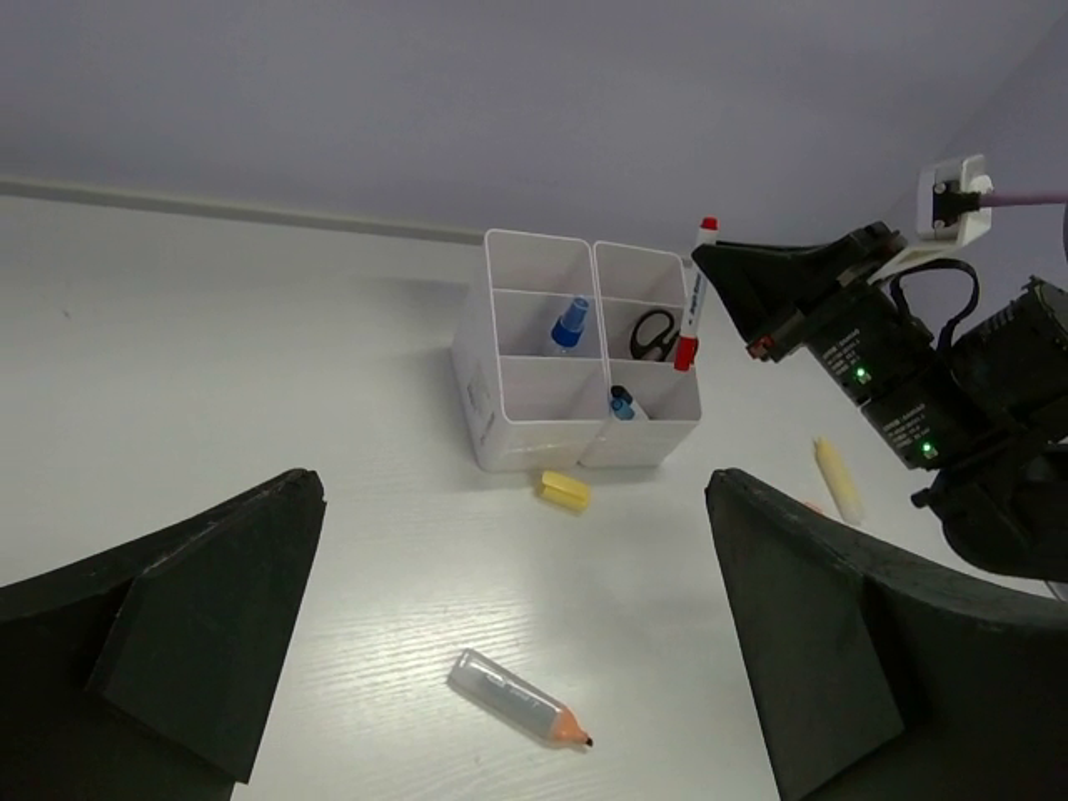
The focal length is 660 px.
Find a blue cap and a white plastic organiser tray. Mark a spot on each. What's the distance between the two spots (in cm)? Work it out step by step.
Blue cap: at (569, 326), depth ≈ 50.8 cm
White plastic organiser tray: at (513, 426), depth ≈ 48.1 cm
Difference in the image plane ≈ 8.8 cm
Depth difference = 50.8 − 48.1 = 2.7 cm
Total distance = √(difference in the image plane² + depth difference²) = √(8.8² + 2.7²) = 9.2 cm
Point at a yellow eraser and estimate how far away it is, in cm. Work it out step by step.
Location: (564, 491)
Edge pixels: (541, 481), (587, 500)
Apparent span = √((587 − 541)² + (500 − 481)²) = 50 px
Physical span ≈ 4.1 cm
Distance from the camera = focal length × physical span ÷ apparent span = 660 × 4.1 ÷ 50 = 54.1 cm
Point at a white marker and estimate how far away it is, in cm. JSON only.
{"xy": [710, 226], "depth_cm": 45.4}
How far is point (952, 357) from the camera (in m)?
0.361
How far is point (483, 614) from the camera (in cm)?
45.5
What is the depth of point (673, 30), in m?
0.616
